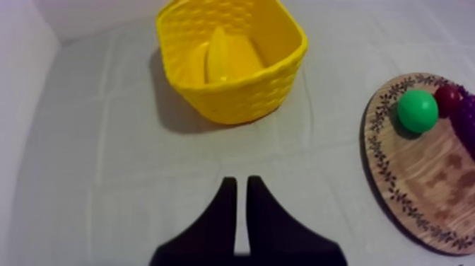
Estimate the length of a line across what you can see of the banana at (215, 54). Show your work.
Real size ≈ 3.9 cm
Endpoints: (207, 55), (228, 54)
Size in the image = √((228 - 207)² + (55 - 54)²) = 21 px
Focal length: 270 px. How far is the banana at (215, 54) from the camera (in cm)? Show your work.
Depth = focal length · real size / size in the image = 270 · 3.9 / 21 = 50.1 cm
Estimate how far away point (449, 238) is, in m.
0.272
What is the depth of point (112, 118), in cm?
46.0
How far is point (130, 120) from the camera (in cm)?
45.2
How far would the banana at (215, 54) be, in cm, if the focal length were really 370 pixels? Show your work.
Depth = focal length · real size / size in the image = 370 · 3.9 / 21 = 68.7 cm
